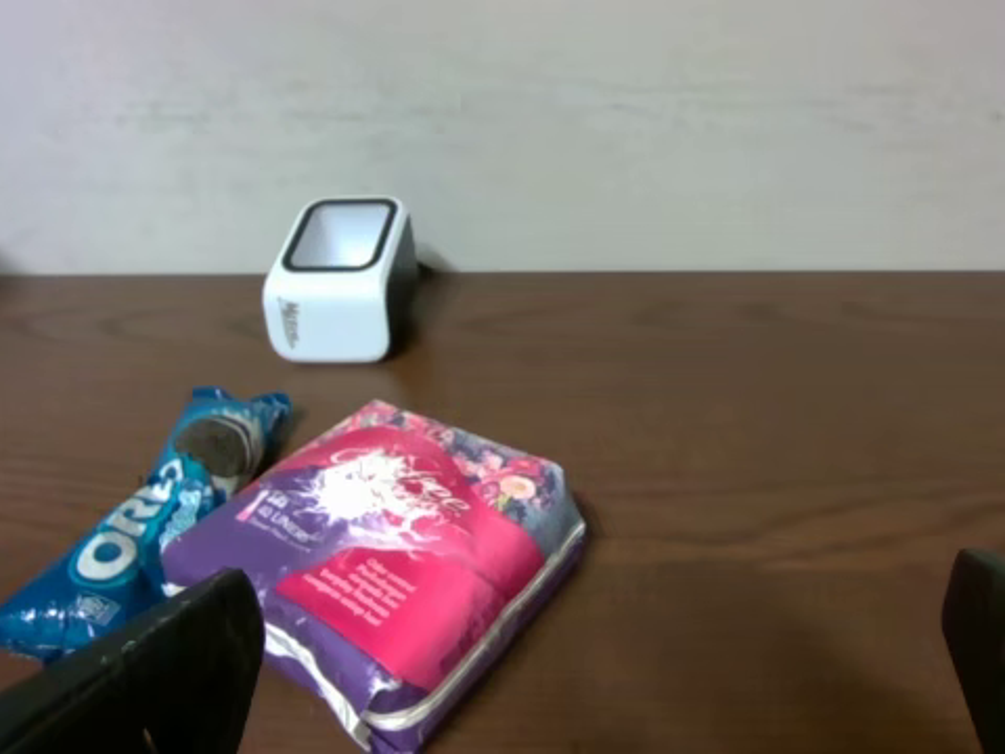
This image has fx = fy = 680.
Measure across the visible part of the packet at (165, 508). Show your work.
True size ≈ 17.2 cm
Edge pixels: (30, 654), (271, 395)
Apparent size = √((271 - 30)² + (654 - 395)²) = 354 px
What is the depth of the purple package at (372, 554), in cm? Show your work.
True size ≈ 12.0 cm
Edge pixels: (279, 670), (471, 434)
Apparent size = √((471 - 279)² + (670 - 434)²) = 304 px
Distance from the camera = focal length × true size / apparent size = 680 × 12.0 / 304 = 26.8 cm
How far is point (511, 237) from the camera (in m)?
0.598
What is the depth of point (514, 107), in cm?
54.1
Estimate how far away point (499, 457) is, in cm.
30.0
